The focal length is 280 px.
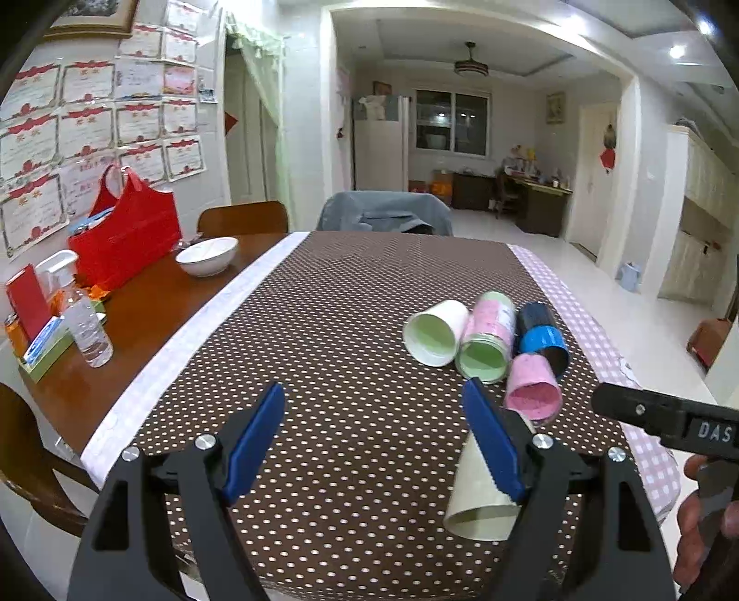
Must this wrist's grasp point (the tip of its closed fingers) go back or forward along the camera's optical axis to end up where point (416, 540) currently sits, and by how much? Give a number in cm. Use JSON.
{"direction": "forward", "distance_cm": 4.5}

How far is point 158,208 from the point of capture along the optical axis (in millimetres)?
710

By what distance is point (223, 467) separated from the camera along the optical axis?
6.5 cm

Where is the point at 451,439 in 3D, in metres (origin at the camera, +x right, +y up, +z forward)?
(0.082, -0.135, 0.267)

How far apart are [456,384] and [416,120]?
5.159m

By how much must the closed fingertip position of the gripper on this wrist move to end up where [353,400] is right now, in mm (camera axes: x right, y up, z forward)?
(-21, -69, 183)

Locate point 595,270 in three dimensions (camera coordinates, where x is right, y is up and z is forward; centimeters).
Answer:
(258.4, 45.2, 252.4)

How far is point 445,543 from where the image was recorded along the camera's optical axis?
6.72 inches

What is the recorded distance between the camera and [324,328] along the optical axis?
0.436 metres

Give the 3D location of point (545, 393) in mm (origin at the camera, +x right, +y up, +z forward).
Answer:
(182, -88, 249)

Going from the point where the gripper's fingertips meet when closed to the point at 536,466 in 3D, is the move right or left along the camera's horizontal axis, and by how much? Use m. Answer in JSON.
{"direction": "right", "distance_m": 0.049}

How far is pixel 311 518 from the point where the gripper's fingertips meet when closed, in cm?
16.4

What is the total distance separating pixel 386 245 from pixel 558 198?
3.842 metres

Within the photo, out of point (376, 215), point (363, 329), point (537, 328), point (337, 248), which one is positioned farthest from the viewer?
point (376, 215)

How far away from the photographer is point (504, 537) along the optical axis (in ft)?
0.530

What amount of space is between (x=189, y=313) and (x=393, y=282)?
412 mm

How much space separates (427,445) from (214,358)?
1.030ft

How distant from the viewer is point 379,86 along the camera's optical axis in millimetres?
3120

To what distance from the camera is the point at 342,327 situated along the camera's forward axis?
17.22 inches

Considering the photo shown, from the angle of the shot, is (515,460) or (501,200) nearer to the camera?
(515,460)

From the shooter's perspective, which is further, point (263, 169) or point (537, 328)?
point (263, 169)

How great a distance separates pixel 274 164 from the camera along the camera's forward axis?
211.4 centimetres

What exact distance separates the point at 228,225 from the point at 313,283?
70.2 centimetres

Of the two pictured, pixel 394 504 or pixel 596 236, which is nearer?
pixel 394 504

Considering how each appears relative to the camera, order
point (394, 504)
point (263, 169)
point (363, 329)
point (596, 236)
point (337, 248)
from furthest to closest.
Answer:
1. point (596, 236)
2. point (263, 169)
3. point (337, 248)
4. point (363, 329)
5. point (394, 504)

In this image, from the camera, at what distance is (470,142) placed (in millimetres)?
4216

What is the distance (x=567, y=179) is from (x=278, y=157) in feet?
12.688
